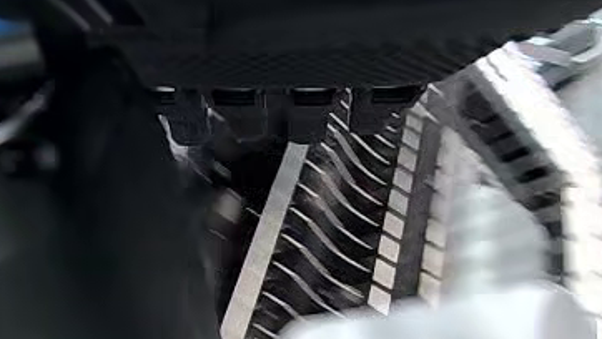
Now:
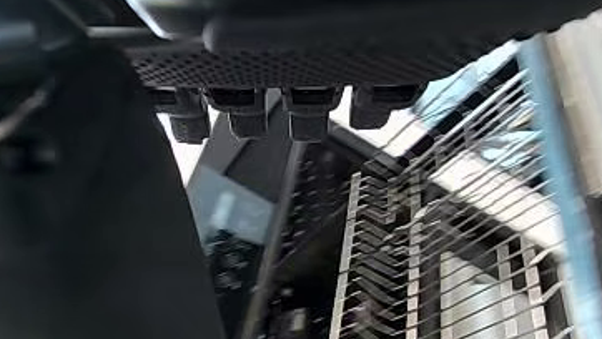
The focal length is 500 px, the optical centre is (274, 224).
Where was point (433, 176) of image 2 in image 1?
hidden
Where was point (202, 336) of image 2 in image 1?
on the gripper
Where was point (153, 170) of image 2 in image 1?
on the gripper
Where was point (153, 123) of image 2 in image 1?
on the gripper
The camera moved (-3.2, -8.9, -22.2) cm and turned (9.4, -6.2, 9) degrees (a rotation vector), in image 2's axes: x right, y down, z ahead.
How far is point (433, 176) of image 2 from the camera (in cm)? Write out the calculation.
In image 1: hidden, so can't triangulate
Depth by eye ~ 68.1 cm
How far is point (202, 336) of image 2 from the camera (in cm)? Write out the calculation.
In image 1: it moves with the camera, so can't triangulate
Depth by eye ~ 6.7 cm
